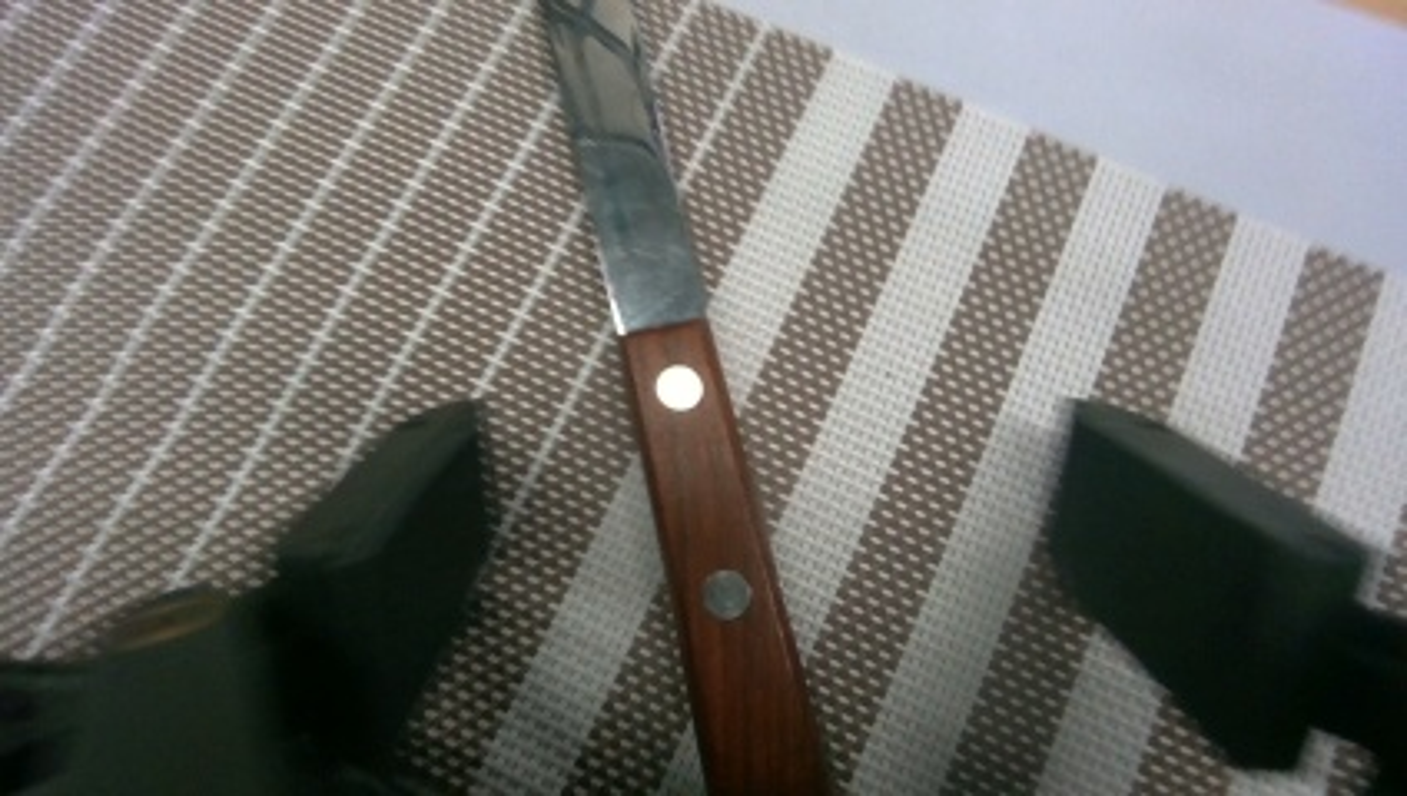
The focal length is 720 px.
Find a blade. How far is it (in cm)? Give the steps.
Position in the image: (658, 290)
Endpoints: (582, 169), (663, 150)
Size in pixels = √((663 - 582)² + (169 - 150)²) = 83 px
Real size ≈ 1.2 cm
Depth = focal length × real size / size in pixels = 720 × 1.2 / 83 = 10.4 cm
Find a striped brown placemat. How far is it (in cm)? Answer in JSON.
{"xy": [296, 266], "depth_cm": 11.0}
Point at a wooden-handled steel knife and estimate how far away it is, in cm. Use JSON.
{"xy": [754, 721], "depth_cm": 8.6}
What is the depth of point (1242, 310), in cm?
10.7
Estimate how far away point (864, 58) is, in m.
0.117
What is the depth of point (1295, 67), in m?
0.117
